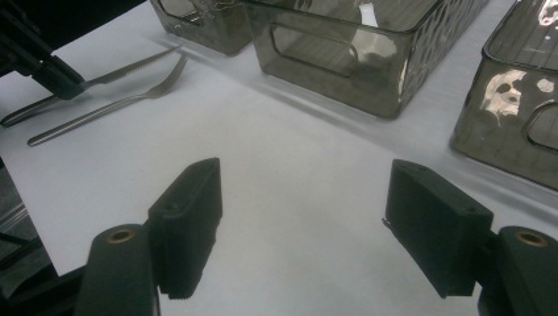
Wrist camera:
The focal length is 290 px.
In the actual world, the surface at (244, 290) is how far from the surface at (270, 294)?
1.6 centimetres
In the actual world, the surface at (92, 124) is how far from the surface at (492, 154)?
35.6 centimetres
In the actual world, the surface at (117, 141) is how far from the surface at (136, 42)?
19.3 centimetres
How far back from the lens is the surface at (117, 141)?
27.8 centimetres
